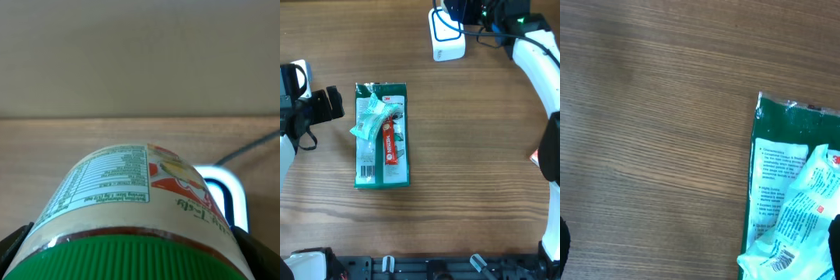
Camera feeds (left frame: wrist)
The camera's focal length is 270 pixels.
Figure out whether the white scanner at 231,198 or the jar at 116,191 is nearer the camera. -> the jar
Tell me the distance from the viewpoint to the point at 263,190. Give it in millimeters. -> 256 mm
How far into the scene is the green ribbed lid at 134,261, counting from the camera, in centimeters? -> 5.5 cm
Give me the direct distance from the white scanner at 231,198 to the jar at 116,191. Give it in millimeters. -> 130 mm
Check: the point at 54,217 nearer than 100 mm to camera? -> yes
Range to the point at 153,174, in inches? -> 3.3 in
